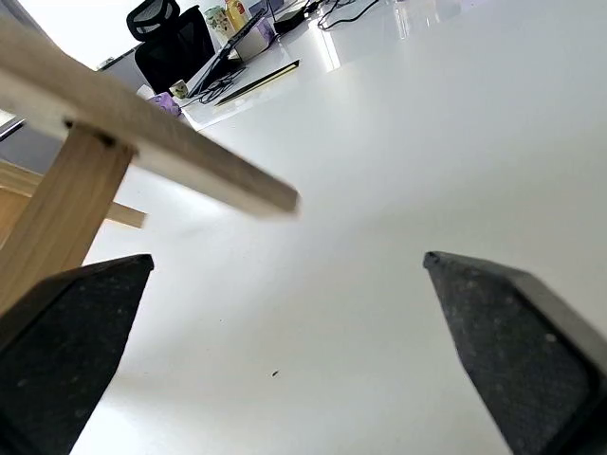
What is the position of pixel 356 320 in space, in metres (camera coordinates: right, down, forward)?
(0.031, 0.042, 0.156)

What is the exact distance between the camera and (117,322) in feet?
0.262

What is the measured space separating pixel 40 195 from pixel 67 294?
70 mm

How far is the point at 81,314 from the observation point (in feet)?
0.219

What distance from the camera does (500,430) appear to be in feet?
0.214

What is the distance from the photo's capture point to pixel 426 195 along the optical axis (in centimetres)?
18.9

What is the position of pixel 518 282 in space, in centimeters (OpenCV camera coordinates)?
(4.7, 0.8, 6.1)

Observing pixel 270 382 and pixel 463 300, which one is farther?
pixel 270 382

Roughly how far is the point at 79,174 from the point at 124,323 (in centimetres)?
6.8

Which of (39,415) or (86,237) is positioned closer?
(39,415)

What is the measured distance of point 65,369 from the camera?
0.204 feet

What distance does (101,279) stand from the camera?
0.074 meters

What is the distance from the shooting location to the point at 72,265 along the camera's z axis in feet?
0.361

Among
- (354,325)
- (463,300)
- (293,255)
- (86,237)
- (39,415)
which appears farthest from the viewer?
(293,255)

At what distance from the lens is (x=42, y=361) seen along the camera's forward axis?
57mm

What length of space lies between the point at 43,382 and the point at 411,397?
12.4 cm

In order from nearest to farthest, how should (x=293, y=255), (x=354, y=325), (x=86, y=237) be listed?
(x=86, y=237) < (x=354, y=325) < (x=293, y=255)

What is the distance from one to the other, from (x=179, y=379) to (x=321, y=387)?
0.100m

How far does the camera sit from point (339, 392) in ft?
0.448

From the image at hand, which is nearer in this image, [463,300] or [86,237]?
[463,300]

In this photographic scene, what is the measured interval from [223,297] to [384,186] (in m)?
0.146

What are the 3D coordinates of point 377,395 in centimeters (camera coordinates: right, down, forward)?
(3.5, 6.7, 12.8)

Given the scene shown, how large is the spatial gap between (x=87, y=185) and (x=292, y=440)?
5.53 inches
